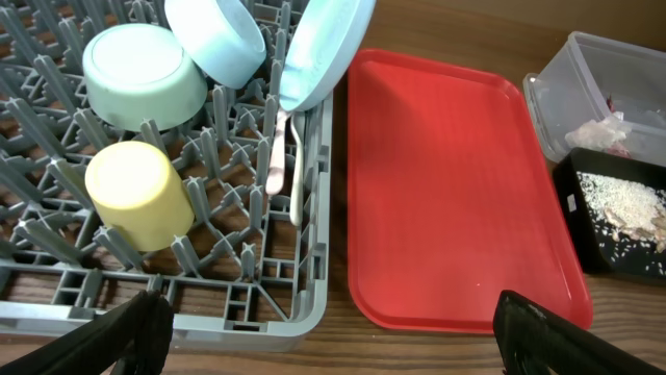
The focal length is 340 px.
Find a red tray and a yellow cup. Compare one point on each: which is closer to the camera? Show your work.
Red tray: pixel (459, 235), depth ≈ 41.8 cm
Yellow cup: pixel (135, 188), depth ≈ 24.0 cm
Compare the depths: 24.0 < 41.8
Closer: yellow cup
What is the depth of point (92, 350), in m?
0.066
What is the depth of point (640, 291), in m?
0.442
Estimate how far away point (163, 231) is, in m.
0.276
